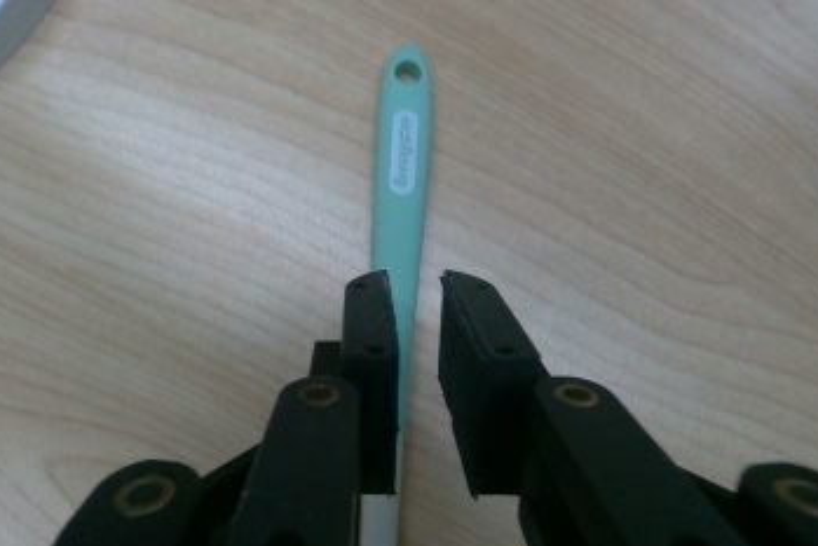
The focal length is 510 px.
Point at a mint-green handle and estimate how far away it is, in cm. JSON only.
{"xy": [404, 127], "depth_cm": 14.1}
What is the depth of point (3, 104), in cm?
14.4
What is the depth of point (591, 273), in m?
0.144
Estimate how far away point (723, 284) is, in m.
0.145
